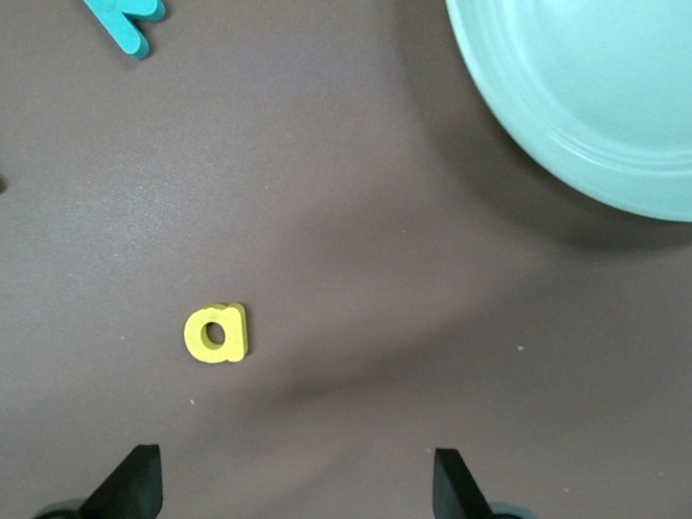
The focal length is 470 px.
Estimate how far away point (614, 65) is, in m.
0.177
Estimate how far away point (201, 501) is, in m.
0.219
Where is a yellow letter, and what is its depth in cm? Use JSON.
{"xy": [231, 317], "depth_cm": 19.5}
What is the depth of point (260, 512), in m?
0.220
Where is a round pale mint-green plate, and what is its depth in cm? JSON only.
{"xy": [600, 87], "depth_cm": 17.8}
